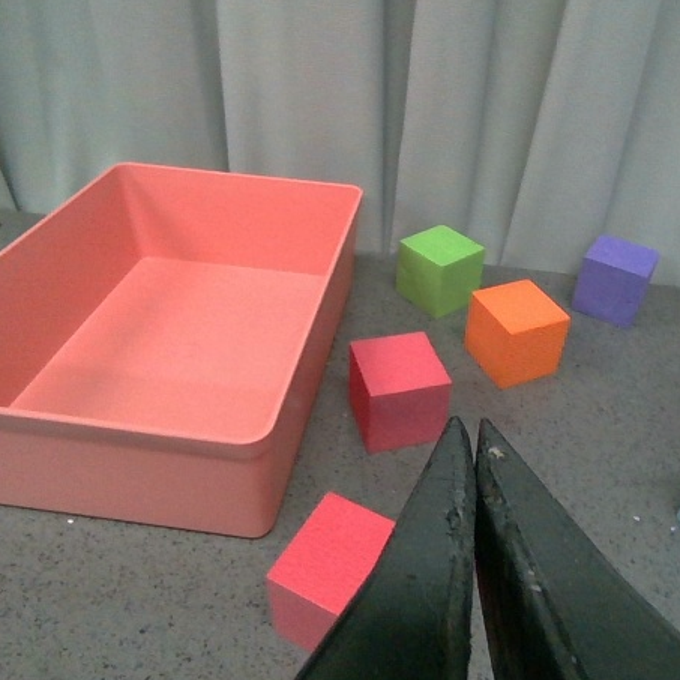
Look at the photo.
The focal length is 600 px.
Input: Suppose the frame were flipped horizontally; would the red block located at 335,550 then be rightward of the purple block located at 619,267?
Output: Yes
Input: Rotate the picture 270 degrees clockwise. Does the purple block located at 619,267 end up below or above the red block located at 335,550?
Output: Above
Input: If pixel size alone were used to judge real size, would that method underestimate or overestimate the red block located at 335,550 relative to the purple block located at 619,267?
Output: Overestimate
